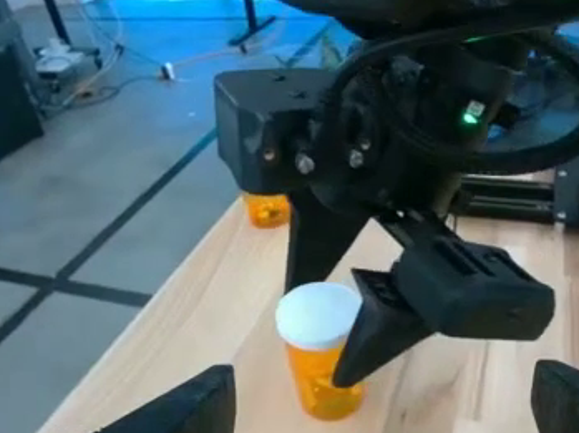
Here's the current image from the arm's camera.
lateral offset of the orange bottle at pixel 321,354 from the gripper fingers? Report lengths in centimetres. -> Best guess: 1.7 cm to the left.
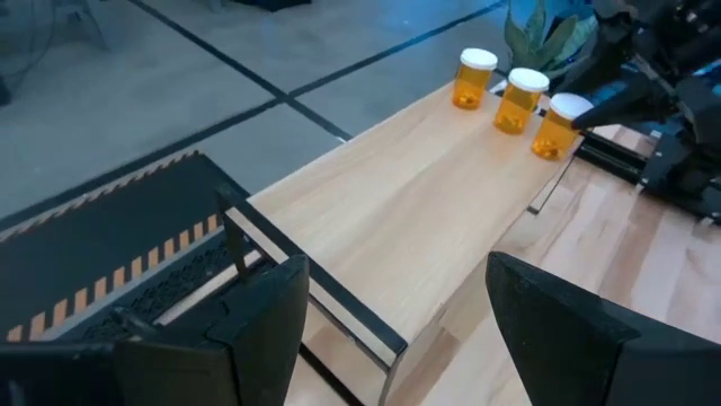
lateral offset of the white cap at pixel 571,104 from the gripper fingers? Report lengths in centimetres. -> Best guess: 21.3 cm to the right.
